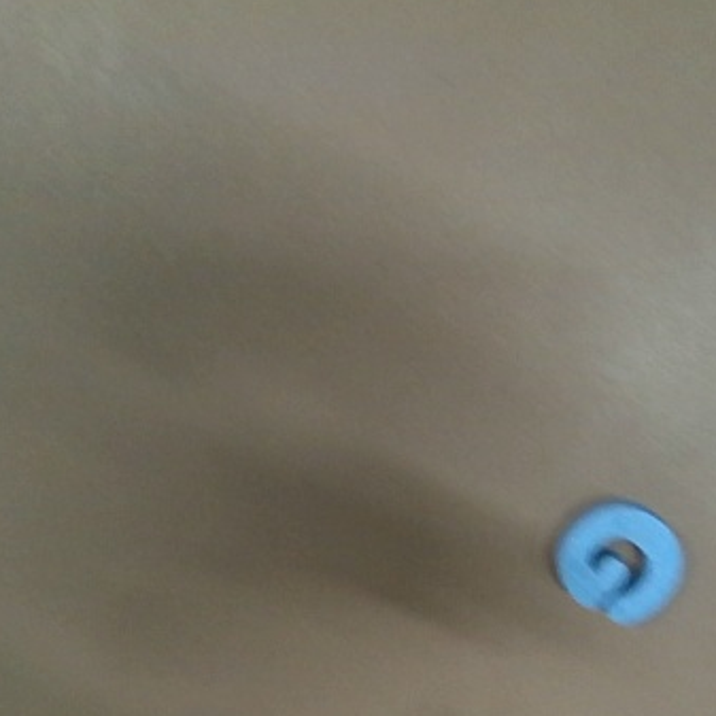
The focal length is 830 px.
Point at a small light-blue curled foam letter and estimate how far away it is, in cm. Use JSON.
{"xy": [617, 564], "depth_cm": 22.2}
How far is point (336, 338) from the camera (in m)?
0.22
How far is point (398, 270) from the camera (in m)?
0.22
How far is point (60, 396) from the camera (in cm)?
23.0
